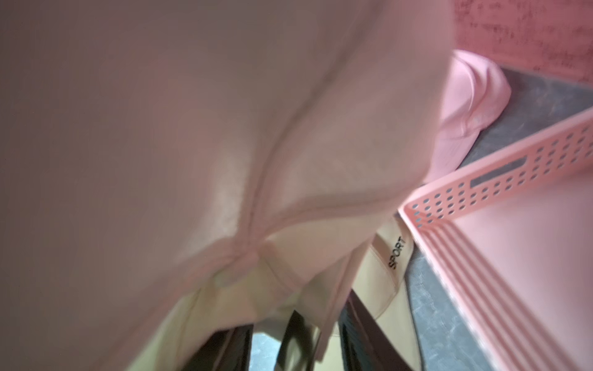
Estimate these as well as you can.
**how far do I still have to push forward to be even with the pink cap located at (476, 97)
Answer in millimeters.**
297 mm

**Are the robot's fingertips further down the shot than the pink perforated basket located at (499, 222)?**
Yes

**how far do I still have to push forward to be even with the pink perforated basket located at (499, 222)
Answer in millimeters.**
166 mm

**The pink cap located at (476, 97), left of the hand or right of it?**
Right

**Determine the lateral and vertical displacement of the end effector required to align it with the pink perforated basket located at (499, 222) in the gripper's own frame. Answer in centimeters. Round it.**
Right by 28 cm; down by 8 cm

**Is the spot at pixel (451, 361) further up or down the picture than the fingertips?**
Down

